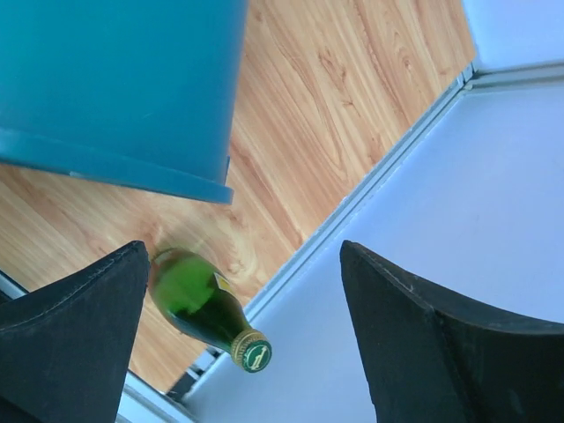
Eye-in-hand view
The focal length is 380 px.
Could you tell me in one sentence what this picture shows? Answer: A gripper's dark fingers are seen above a capped green bottle lying on a wood-grain surface, with a large blue object and pale panels around it.
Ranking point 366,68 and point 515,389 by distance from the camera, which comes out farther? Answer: Point 366,68.
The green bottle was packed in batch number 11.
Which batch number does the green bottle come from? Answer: Batch 11
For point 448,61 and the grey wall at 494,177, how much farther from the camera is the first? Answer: 8.5 centimeters.
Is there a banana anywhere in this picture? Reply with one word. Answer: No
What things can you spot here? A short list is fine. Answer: Green bottle, blue plastic object, wood-grain surface, pale panels, dark gripper fingers
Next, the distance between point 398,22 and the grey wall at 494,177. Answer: 25.2 centimeters.
